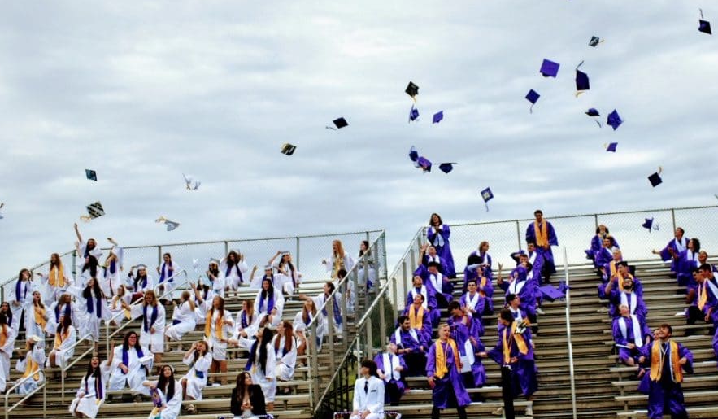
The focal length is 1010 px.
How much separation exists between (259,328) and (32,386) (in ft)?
14.7

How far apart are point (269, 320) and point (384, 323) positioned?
2.40 metres

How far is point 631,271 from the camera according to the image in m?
19.2

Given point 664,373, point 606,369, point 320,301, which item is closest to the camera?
point 664,373

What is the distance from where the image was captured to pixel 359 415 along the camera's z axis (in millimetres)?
14755

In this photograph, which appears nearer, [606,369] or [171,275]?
[606,369]

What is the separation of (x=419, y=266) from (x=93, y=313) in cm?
706

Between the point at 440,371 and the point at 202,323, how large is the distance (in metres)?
7.93

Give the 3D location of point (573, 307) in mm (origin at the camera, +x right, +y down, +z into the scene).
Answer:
(4264, 1955, 20009)

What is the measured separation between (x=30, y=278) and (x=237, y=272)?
15.3 ft

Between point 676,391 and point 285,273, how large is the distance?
11.3 metres

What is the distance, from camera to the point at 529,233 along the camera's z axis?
21.6 meters

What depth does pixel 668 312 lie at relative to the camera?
19.3m

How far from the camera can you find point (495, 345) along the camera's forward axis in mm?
18242

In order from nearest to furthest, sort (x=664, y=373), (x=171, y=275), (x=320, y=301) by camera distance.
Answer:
(x=664, y=373)
(x=320, y=301)
(x=171, y=275)

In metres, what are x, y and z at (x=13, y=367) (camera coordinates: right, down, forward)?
(-7.29, 3.33, 21.54)

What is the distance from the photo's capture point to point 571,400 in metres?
16.0

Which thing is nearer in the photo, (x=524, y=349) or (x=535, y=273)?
(x=524, y=349)

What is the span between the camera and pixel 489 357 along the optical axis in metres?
17.7

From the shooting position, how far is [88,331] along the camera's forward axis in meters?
21.7

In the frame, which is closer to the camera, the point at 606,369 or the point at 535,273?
the point at 606,369

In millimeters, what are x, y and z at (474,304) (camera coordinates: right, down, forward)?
(2137, 1760, 18676)

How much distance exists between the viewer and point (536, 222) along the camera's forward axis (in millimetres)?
21711
